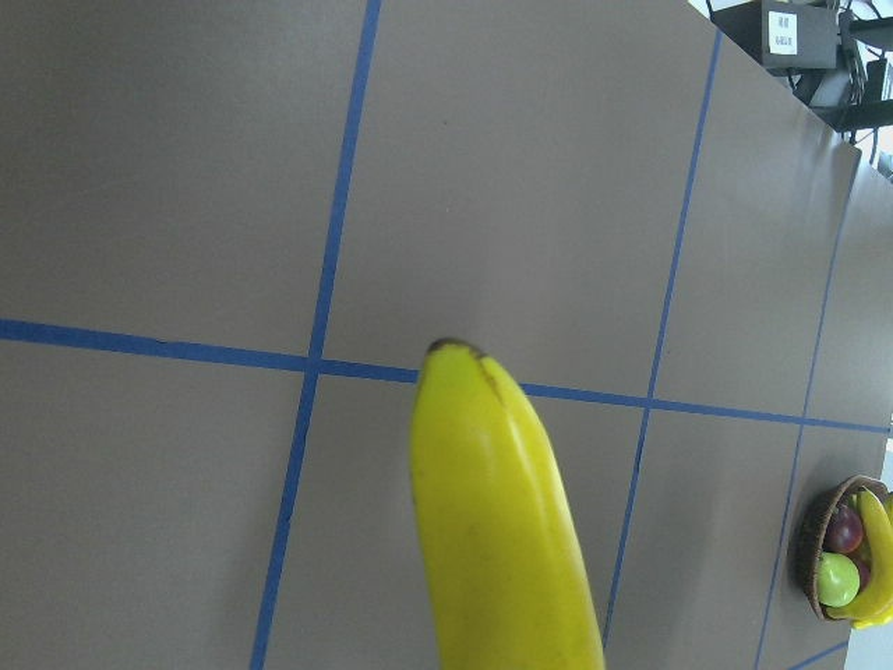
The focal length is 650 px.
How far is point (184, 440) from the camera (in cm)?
37.9
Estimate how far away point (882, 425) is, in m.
1.151
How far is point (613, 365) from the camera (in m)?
0.631
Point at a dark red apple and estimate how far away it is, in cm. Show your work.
Pixel: (844, 533)
Edges: (838, 552), (852, 509)
Apparent size = sqrt((852 - 838)^2 + (552 - 509)^2) = 45 px
Actual size ≈ 6.6 cm
Depth = focal length * actual size / apparent size = 650 * 6.6 / 45 = 95.3 cm
